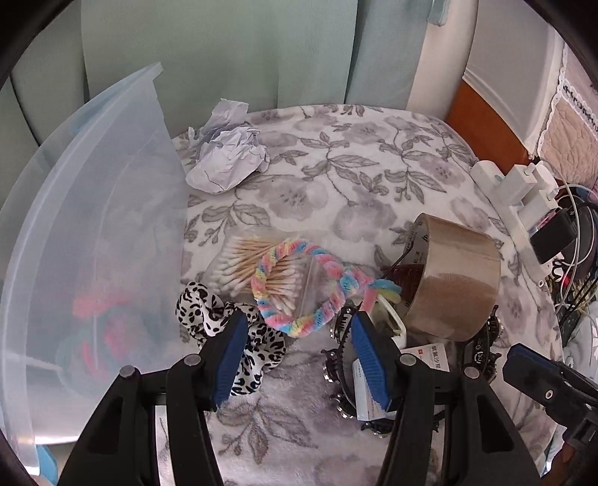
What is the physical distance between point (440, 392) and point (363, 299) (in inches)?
3.23

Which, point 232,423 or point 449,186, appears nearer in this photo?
point 232,423

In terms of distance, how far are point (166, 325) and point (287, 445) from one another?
0.136 m

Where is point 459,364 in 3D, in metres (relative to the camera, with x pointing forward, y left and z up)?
(0.147, -0.141, -0.094)

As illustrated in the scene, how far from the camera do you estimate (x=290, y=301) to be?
0.174 metres

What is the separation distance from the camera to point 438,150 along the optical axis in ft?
0.904

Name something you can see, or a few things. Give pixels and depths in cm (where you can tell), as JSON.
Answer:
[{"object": "pastel braided ring", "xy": [299, 284]}, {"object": "flowered blanket", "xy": [336, 172], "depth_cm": 25.2}, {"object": "clear plastic container", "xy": [93, 224]}, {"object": "leopard-print scrunchie", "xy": [209, 314], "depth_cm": 13.0}]

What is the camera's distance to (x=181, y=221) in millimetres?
223

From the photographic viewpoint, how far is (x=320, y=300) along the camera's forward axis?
0.185 metres

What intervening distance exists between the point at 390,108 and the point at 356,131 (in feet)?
0.415

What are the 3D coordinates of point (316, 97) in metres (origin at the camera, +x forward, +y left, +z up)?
(0.295, -0.030, 0.249)

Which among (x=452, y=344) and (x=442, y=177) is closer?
(x=452, y=344)

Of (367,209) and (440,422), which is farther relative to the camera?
(367,209)

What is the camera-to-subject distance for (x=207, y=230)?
22.5cm

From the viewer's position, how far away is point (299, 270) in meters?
0.182

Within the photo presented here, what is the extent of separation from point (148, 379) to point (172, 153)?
0.731 feet

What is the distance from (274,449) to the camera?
13.0cm

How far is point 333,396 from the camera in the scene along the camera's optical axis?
147 mm
